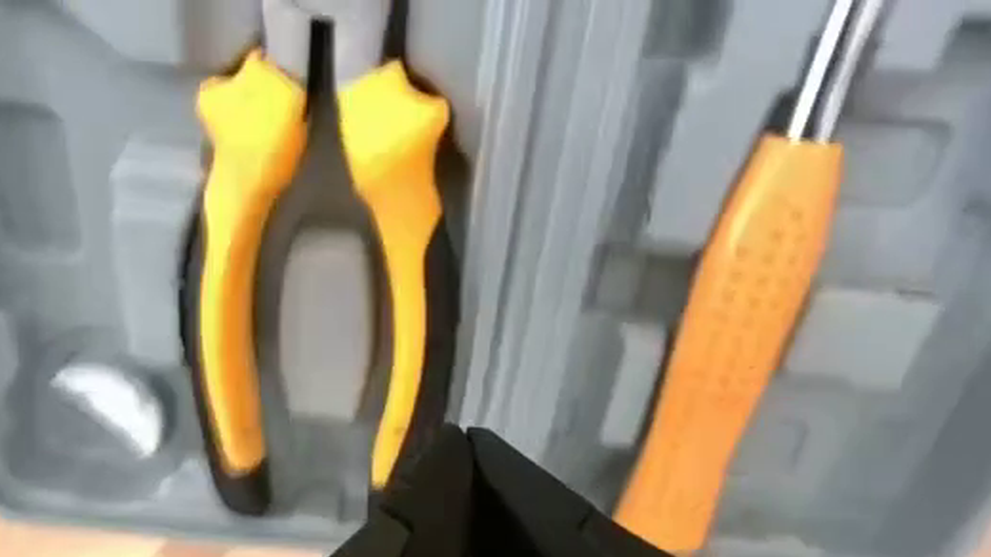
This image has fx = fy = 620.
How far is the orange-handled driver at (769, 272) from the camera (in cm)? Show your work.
True size ≈ 2.3 cm
Opposite edges: (707, 248), (808, 288)
Size in the image = √((808 − 707)² + (288 − 248)²) = 109 px
Distance = focal length × true size / size in the image = 620 × 2.3 / 109 = 13.1 cm
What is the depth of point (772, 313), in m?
0.126
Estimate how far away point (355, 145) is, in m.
0.107
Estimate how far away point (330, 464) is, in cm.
15.0
